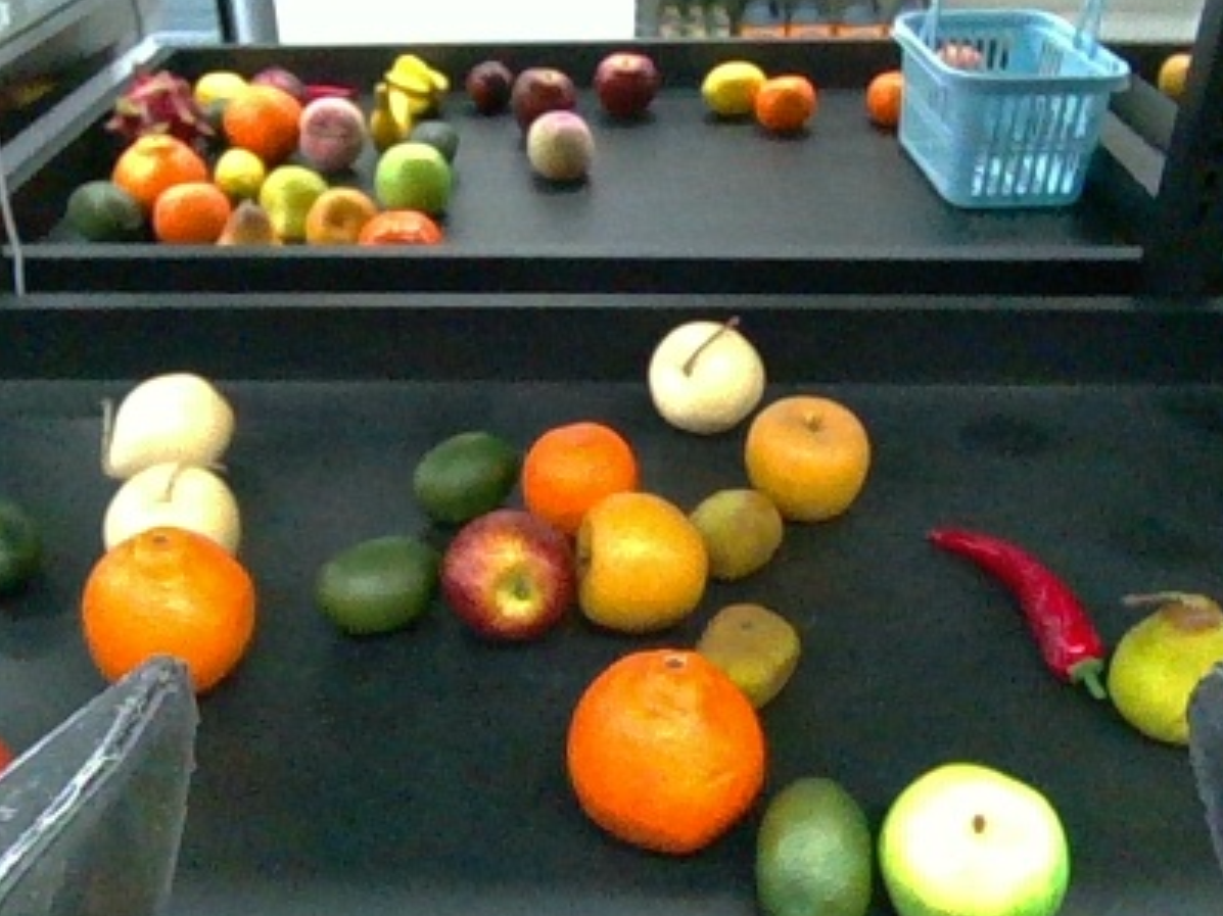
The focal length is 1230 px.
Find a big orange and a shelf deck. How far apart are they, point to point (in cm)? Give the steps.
Big orange: at (666, 749), depth ~ 58.5 cm
Shelf deck: at (400, 905), depth ~ 59.4 cm
Gap across the image ~ 15.2 cm
Depth gap = 59.4 - 58.5 = 0.9 cm
Total distance = sqrt(gap across the image**2 + depth gap**2) = sqrt(15.2**2 + 0.9**2) = 15.2 cm
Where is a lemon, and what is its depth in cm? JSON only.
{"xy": [734, 90], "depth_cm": 177.6}
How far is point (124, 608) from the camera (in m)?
0.68
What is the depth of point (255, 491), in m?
0.91
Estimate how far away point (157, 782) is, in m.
0.09
